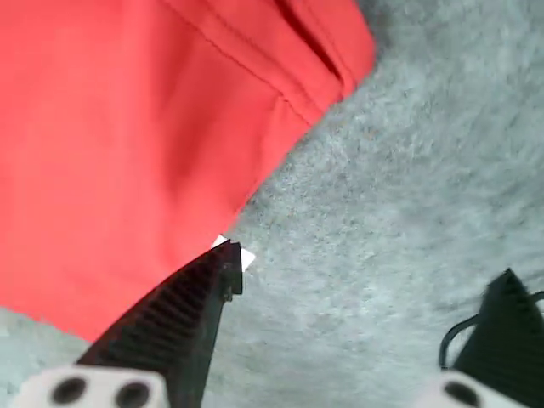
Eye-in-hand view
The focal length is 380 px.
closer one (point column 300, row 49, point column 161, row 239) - point column 300, row 49
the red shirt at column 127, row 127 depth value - 15.1 cm
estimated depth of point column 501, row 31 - 13.2 cm
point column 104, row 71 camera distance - 14.2 cm
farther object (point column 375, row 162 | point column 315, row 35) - point column 375, row 162
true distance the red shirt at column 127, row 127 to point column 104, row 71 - 2.2 cm
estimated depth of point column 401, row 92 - 14.2 cm
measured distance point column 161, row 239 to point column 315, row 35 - 10.8 cm
